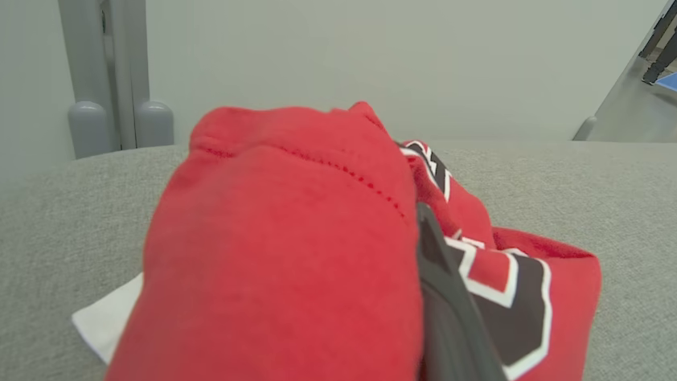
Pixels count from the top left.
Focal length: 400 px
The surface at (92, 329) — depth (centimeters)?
roughly 16.7 cm
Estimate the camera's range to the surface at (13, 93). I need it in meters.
roughly 0.451 m
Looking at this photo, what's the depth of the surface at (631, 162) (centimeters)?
roughly 38.4 cm
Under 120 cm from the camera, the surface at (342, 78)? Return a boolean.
true
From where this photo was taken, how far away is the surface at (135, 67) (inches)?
roughly 18.8 in
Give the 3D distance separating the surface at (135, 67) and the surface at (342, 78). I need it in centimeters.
roughly 26.4 cm
